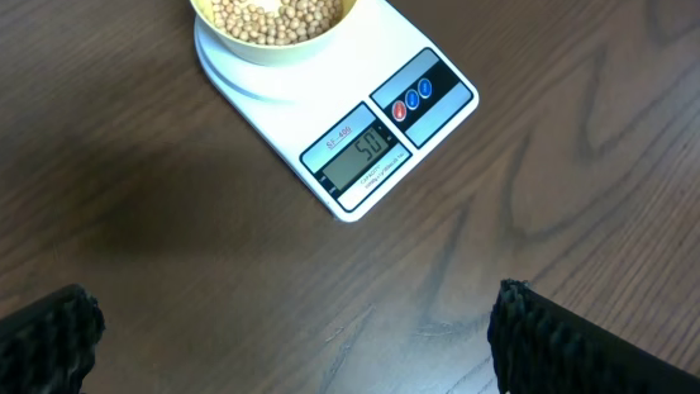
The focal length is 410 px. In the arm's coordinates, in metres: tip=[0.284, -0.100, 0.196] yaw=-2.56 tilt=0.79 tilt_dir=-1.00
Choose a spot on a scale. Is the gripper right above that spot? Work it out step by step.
Scale: pixel (420, 117)
Spot straight below the gripper: (292, 309)
Error right in the image ≈ 0.096 m
Error up in the image ≈ 0.139 m
Image right, in the arm's axes = (cos(yaw), sin(yaw)) = (cos(-2.56), sin(-2.56)) = (-0.836, -0.549)
Image up, in the arm's axes = (-sin(yaw), cos(yaw)) = (0.549, -0.836)
Move = error right * image right + error up * image up = 0.096 * (-0.836, -0.549) + 0.139 * (0.549, -0.836) = (-0.004, -0.169) m
Goal = tip + move = (0.284, -0.100) + (-0.004, -0.169) = (0.280, -0.269) m
Distance to move = sqrt((-0.004)^2 + (-0.169)^2) = 0.169 m
Lined up (within 0.02 m)? 0.169 >= 0.02, so no
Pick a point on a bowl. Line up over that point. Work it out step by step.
Bowl: pixel (277, 52)
Spot straight below the gripper: (292, 309)
Error right in the image ≈ -0.011 m
Error up in the image ≈ 0.156 m
Image right, in the arm's axes = (cos(yaw), sin(yaw)) = (cos(-2.56), sin(-2.56)) = (-0.836, -0.549)
Image up, in the arm's axes = (-sin(yaw), cos(yaw)) = (0.549, -0.836)
Move = error right * image right + error up * image up = -0.011 * (-0.836, -0.549) + 0.156 * (0.549, -0.836) = (0.095, -0.124) m
Goal = tip + move = (0.284, -0.100) + (0.095, -0.124) = (0.379, -0.224) m
Distance to move = sqrt(0.095^2 + (-0.124)^2) = 0.156 m
Lined up before moving (within 0.02 m)? 0.156 >= 0.02, so no
